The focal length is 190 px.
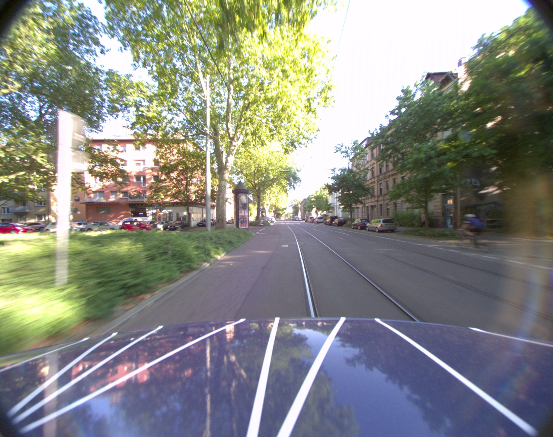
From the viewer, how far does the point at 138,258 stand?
15.6 feet

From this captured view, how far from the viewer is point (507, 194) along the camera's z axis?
543 inches

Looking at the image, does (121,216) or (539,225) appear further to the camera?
(121,216)

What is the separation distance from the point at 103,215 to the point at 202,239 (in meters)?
37.9

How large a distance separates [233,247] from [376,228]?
1614 cm

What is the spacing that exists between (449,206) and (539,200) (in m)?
7.49

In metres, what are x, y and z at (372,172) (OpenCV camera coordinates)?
(17.34, -8.79, 35.54)

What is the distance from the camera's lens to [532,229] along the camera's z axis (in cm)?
1286

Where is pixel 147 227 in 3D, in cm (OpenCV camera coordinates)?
(-1458, 79, 2181)

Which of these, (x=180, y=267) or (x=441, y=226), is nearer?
(x=180, y=267)

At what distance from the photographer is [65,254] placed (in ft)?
14.5

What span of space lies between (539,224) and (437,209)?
8586 mm

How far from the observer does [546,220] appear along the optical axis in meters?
12.1

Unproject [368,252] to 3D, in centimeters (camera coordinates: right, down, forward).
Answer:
(419, 147, 890)

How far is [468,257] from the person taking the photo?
26.2 feet

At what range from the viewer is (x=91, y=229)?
72.4ft

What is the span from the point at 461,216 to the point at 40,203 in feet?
205

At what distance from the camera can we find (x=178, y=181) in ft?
100

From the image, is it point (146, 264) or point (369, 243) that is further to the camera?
point (369, 243)

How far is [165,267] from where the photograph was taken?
5.38m

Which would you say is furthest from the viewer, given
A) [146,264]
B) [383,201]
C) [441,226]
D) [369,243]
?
[383,201]

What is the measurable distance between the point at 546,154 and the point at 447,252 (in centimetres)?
1022

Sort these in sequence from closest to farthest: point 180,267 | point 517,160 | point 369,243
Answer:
1. point 180,267
2. point 369,243
3. point 517,160
